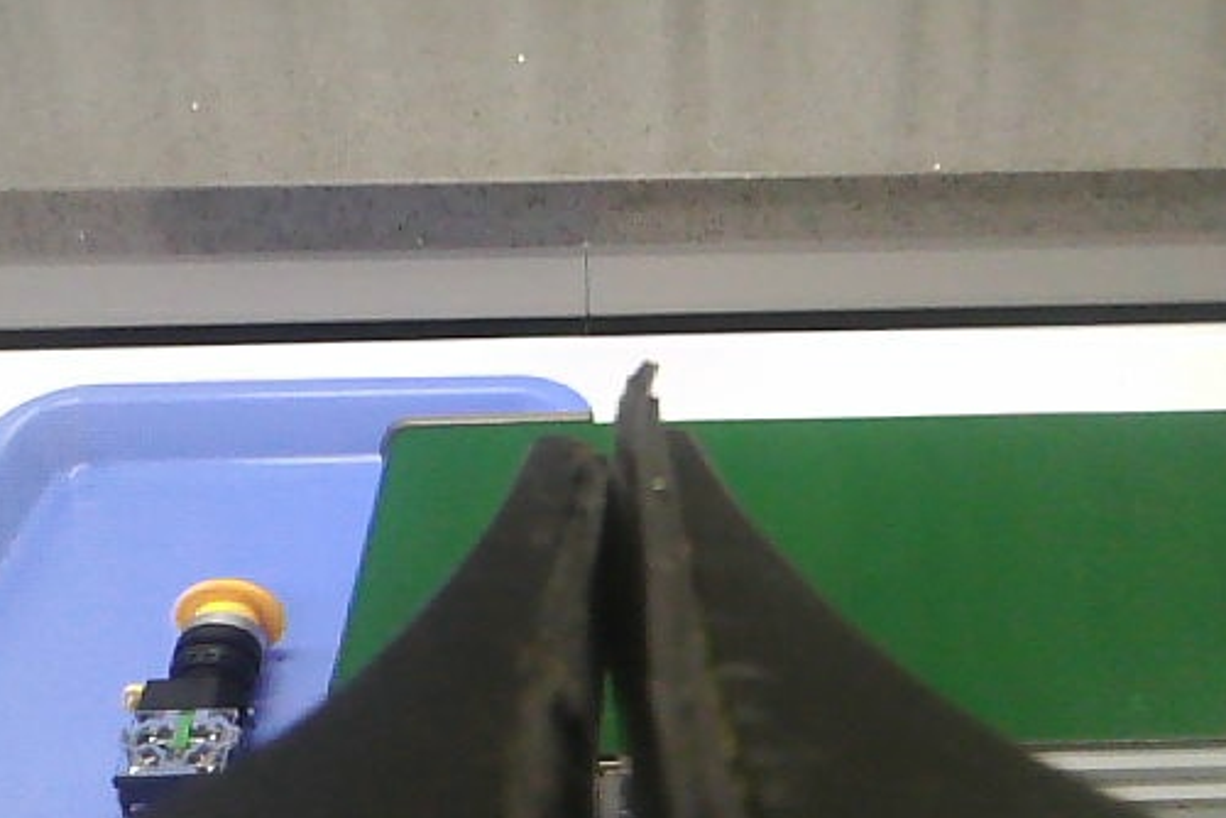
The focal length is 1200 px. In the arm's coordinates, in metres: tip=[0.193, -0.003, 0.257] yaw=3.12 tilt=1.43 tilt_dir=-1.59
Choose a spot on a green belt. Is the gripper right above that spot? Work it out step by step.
Green belt: at (999, 559)
Where the gripper would land: below the image
Error right in the image ≈ 0.132 m
Error up in the image ≈ 0.205 m
Image right, in the arm's axes = (cos(yaw), sin(yaw)) = (cos(3.12), sin(3.12)) = (-1.000, 0.022)
Image up, in the arm's axes = (-sin(yaw), cos(yaw)) = (-0.022, -1.000)
Move = error right × image right + error up × image up = 0.132 × (-1.000, 0.022) + 0.205 × (-0.022, -1.000) = (-0.137, -0.202) m
New position = tip + move = (0.193, -0.003) + (-0.137, -0.202) = (0.056, -0.205) m
Distance to move = √((-0.137)² + (-0.202)²) = 0.244 m
Lined up (within 0.02 m)? 0.244 ≥ 0.02, so no
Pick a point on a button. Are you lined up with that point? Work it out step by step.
Button: at (199, 689)
Where the gripper would land: below the image
Error right in the image ≈ -0.122 m
Error up in the image ≈ 0.184 m
Image right, in the arm's axes = (cos(yaw), sin(yaw)) = (cos(3.12), sin(3.12)) = (-1.000, 0.022)
Image up, in the arm's axes = (-sin(yaw), cos(yaw)) = (-0.022, -1.000)
Move = error right × image right + error up × image up = -0.122 × (-1.000, 0.022) + 0.184 × (-0.022, -1.000) = (0.118, -0.187) m
New position = tip + move = (0.193, -0.003) + (0.118, -0.187) = (0.311, -0.190) m
Distance to move = √(0.118² + (-0.187)²) = 0.221 m
Lined up (within 0.02 m)? 0.221 ≥ 0.02, so no
